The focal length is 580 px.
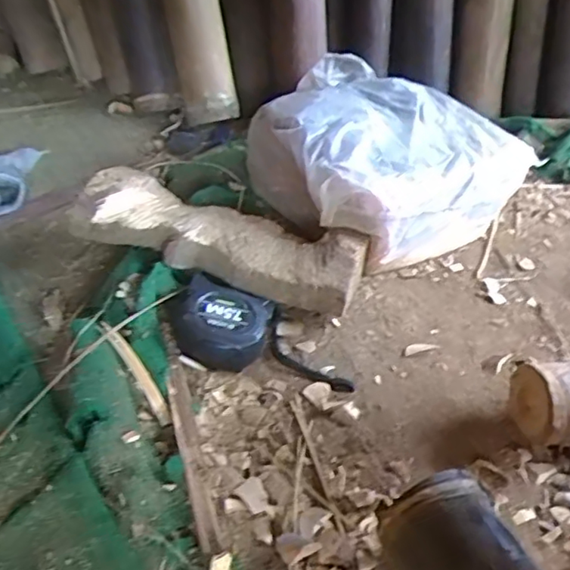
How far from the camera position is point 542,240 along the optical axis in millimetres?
748

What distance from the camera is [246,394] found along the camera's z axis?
0.506 m

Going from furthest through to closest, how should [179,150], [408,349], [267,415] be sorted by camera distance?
[179,150], [408,349], [267,415]

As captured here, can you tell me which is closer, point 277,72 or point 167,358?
point 167,358

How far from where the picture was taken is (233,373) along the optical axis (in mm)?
521

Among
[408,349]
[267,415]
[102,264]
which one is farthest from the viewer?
[102,264]

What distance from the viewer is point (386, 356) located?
1.818 ft

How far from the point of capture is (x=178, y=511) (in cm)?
40.8

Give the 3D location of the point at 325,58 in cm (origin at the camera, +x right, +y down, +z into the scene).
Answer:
(5.7, -31.8, 81.9)

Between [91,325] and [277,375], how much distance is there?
16.7 centimetres

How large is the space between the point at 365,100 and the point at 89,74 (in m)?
0.470

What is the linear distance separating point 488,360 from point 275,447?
0.233 m

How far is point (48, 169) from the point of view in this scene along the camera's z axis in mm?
741

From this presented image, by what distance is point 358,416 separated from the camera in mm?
490

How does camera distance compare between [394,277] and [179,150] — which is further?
[179,150]

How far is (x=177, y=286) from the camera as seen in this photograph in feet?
1.872

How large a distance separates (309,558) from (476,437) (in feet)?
0.597

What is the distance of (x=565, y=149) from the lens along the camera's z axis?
895mm

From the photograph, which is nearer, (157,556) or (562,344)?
(157,556)

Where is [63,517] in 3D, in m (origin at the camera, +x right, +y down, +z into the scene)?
(-0.145, 0.152, 0.380)

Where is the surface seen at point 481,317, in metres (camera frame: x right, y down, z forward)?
(0.207, 0.035, 0.614)

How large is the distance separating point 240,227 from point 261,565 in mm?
322

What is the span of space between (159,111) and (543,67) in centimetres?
64.4
